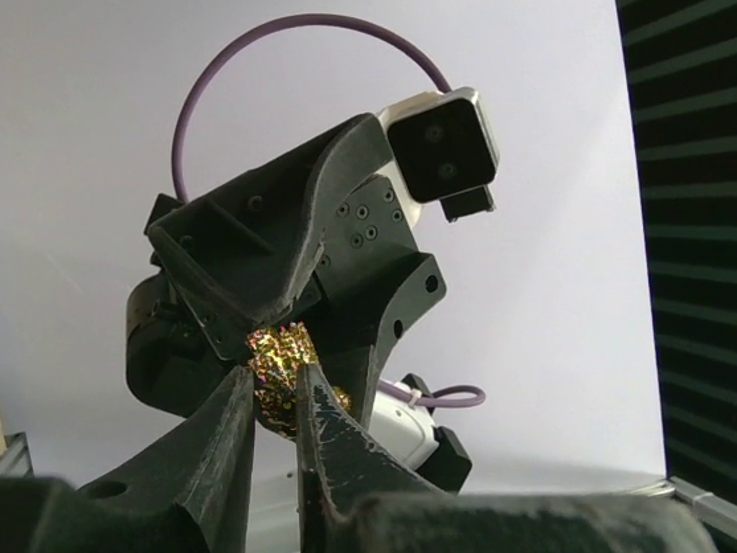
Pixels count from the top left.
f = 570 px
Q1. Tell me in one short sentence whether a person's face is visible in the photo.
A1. No, there is no face in view.

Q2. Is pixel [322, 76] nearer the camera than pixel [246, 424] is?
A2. no

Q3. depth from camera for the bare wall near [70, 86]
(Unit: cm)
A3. The bare wall near [70, 86] sits about 65.7 cm away.

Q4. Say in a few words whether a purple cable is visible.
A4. Yes, a purple cable is visible.

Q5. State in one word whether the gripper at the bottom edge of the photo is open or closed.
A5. Open

